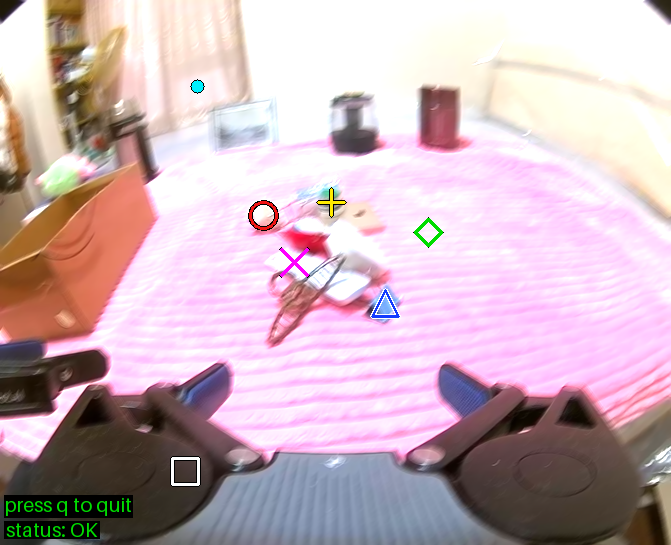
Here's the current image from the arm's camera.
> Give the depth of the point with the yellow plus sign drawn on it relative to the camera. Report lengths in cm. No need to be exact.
Roughly 44 centimetres
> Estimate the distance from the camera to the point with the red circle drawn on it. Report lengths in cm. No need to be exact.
Roughly 45 centimetres
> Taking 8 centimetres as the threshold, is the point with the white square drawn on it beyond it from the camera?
No
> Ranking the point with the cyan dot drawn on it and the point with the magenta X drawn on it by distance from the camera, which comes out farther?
The point with the cyan dot drawn on it
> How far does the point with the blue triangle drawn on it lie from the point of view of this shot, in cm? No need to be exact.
Roughly 31 centimetres
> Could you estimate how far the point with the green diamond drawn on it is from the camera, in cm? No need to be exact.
Roughly 42 centimetres
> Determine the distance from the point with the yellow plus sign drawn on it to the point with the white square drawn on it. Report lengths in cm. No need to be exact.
Roughly 43 centimetres
